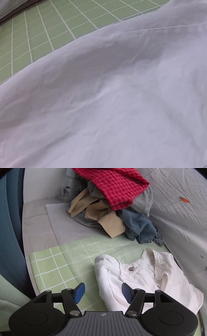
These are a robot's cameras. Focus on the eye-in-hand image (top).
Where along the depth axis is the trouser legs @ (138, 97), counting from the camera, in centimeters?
Roughly 20.5 cm from the viewpoint.

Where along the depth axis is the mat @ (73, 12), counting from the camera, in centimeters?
Roughly 39.7 cm from the viewpoint.

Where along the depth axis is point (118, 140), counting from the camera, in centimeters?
Roughly 18.0 cm from the viewpoint.

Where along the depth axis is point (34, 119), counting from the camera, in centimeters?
Roughly 20.9 cm from the viewpoint.

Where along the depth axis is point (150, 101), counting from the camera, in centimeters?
Roughly 19.8 cm from the viewpoint.

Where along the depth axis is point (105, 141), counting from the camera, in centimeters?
Roughly 18.3 cm from the viewpoint.

